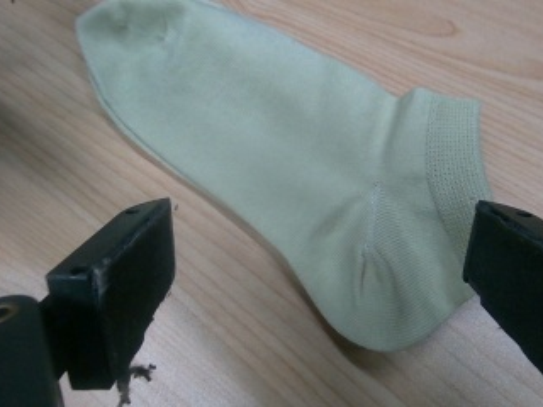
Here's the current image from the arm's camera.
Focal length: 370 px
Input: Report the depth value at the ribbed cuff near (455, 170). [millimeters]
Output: 137 millimeters
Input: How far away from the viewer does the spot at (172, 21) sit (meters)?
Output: 0.180 meters
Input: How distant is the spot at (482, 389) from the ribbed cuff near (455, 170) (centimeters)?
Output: 7.6 centimeters
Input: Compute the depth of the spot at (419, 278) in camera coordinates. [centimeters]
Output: 13.3 centimeters
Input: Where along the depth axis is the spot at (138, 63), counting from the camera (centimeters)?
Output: 18.1 centimeters
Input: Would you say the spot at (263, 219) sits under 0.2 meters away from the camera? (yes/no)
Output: yes
